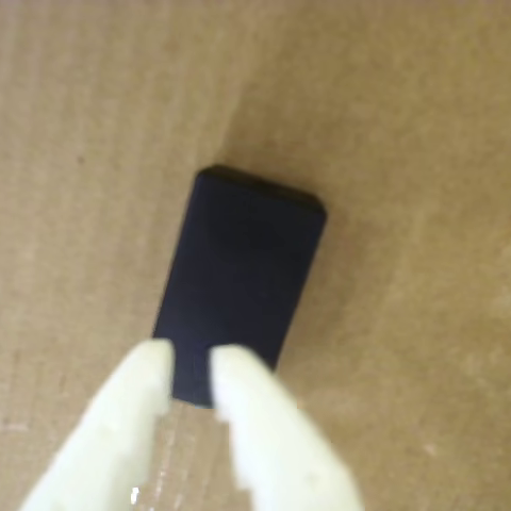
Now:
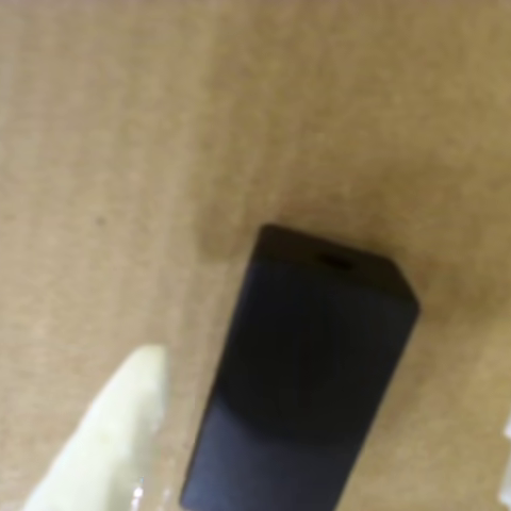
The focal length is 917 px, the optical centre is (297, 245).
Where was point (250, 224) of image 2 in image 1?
[202, 164]
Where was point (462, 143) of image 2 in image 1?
[370, 97]
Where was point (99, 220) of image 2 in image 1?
[79, 160]
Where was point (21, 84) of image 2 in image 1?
[21, 47]
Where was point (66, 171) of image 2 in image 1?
[54, 119]
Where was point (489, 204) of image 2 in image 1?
[392, 147]
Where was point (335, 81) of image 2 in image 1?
[269, 47]
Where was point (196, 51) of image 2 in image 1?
[159, 23]
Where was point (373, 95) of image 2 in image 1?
[299, 58]
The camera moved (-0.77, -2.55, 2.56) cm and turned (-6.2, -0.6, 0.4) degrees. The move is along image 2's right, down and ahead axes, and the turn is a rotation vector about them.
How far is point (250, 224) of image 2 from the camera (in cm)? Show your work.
Same point in image 1: (202, 164)
Lens distortion: small
With the camera's turn undone = (202, 164) rotated by (6.2, 0.6, -0.4) degrees = (209, 63)
Disparity in y = 63 - 224 = -161 px
Pixels from centre = 63 - 245 = -182 px
Depth = (focal length × move down - pixels from centre × move ahead) / disparity = (917 × (-2.55) - (-182) × 2.56) / (-161) = (-2338.35 - (-465.92)) / (-161) = -1872.43 / (-161) = 11.6 cm
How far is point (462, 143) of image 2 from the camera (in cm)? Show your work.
Same point in image 1: (370, 97)
Lens distortion: small
With the camera's turn undone = (370, 97) rotated by (6.2, 0.6, -0.4) degrees = (380, -8)
Disparity in y = -8 - 143 = -151 px
Pixels from centre = -8 - 245 = -253 px
Depth = (focal length × move down - pixels from centre × move ahead) / disparity = (917 × (-2.55) - (-253) × 2.56) / (-151) = (-2338.35 - (-647.68)) / (-151) = -1690.67 / (-151) = 11.2 cm
